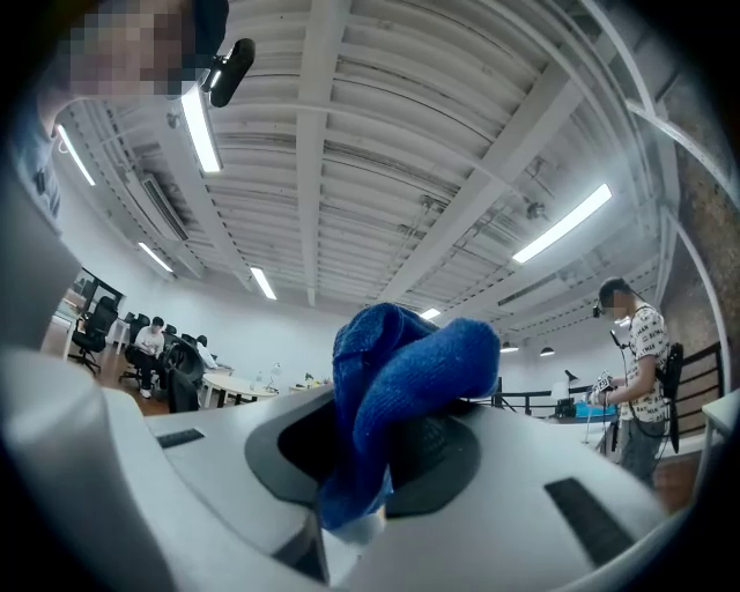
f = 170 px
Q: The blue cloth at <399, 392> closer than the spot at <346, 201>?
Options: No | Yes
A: Yes
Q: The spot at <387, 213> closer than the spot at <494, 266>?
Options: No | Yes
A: Yes
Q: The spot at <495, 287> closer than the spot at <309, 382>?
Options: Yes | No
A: Yes
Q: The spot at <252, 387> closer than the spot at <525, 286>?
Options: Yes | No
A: Yes
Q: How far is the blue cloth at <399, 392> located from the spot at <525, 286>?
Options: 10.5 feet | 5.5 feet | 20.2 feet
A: 10.5 feet
